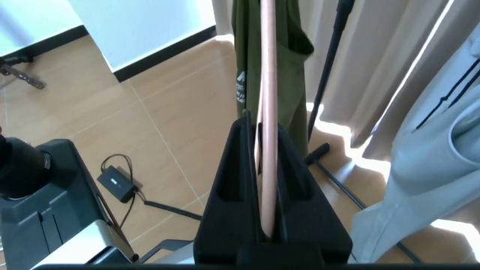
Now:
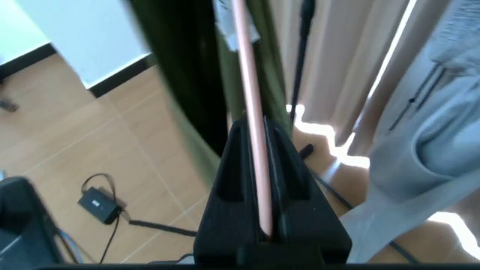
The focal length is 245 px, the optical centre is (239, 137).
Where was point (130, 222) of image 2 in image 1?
[145, 202]
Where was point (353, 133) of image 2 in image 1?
[371, 136]
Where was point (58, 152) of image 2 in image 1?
[81, 130]
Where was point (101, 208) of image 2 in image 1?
[119, 186]
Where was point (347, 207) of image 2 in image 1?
[359, 207]
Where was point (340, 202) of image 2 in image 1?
[352, 202]
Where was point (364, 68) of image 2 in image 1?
[390, 70]
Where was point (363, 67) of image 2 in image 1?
[390, 68]
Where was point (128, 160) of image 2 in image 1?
[147, 144]
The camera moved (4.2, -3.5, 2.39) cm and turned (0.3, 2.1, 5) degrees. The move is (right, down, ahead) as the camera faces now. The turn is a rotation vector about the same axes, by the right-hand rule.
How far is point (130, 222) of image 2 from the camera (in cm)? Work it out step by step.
Match in image 1: (145, 202)
Lens distortion: small
Corrected for the turn = (145, 202) rotated by (-0.3, -2.1, -5) degrees = (141, 213)
Shift in x = 141 - 130 = 11 px
Pixels from centre = 141 - 239 = -98 px
Depth = (focal length * move right - pixels from centre * move ahead) / shift = (245 * 4.2 - (-98) * 2.39) / 11 = (1029 - (-234.22)) / 11 = 1263.22 / 11 = 114.8 cm
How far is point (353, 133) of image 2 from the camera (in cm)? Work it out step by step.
Match in image 1: (371, 136)
Lens distortion: small
Corrected for the turn = (371, 136) rotated by (-0.3, -2.1, -5) degrees = (359, 126)
Shift in y = 126 - 133 = -7 px, too small to triangulate
Depth ~ 110.0 cm
